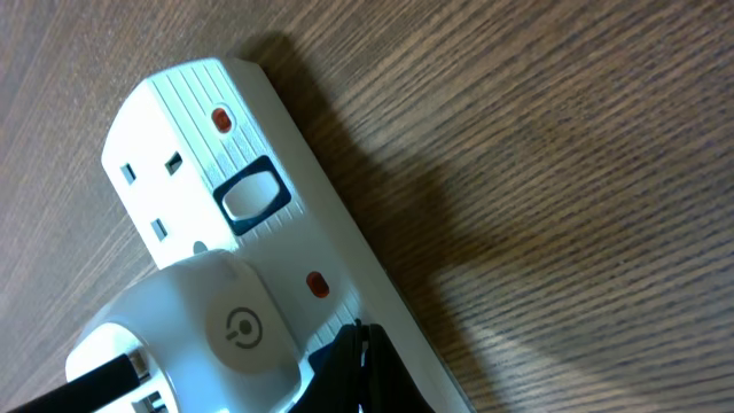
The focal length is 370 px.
Give me the range from the camera to the surface at column 297, row 100. Answer: 0.116 meters
Give me the range from the camera to the surface at column 664, row 102. Answer: 0.075 meters
Give me the range from the camera to the surface at column 293, row 34. Answer: 0.112 meters
Give me the range from the camera to the surface at column 502, row 285. Answer: 0.098 meters
Give me the range from the camera to the surface at column 350, row 272. Answer: 0.100 meters
Give me the range from the camera to the surface at column 583, row 166. Answer: 0.084 meters
What is the distance between the surface at column 18, row 365 and the surface at column 664, row 102, measured point to point? Answer: 0.414 meters
